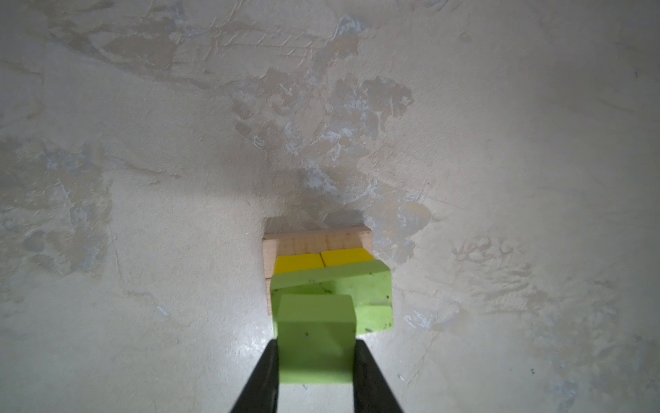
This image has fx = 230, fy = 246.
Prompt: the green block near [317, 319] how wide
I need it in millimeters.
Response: Probably around 29 mm.

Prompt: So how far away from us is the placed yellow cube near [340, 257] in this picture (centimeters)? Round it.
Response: 14 cm.

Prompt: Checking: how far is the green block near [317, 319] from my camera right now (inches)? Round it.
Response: Looks like 3 in.

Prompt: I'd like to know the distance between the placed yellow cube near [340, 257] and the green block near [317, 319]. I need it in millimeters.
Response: roughly 59 mm

